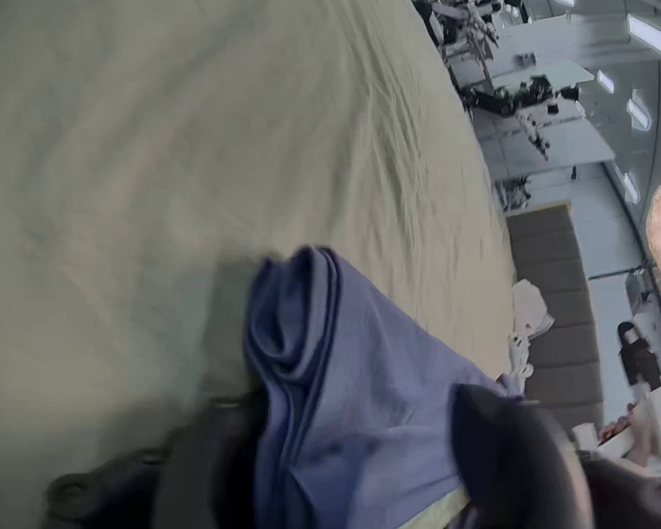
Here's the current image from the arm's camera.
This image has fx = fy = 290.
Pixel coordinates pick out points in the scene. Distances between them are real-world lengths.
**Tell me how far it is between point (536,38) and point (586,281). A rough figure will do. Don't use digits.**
five hundred forty-nine centimetres

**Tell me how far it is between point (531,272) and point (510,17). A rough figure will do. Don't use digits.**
six hundred thirty-eight centimetres

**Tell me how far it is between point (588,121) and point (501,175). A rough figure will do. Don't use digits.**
one hundred forty-eight centimetres

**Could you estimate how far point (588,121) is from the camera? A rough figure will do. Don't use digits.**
two hundred twenty-four centimetres

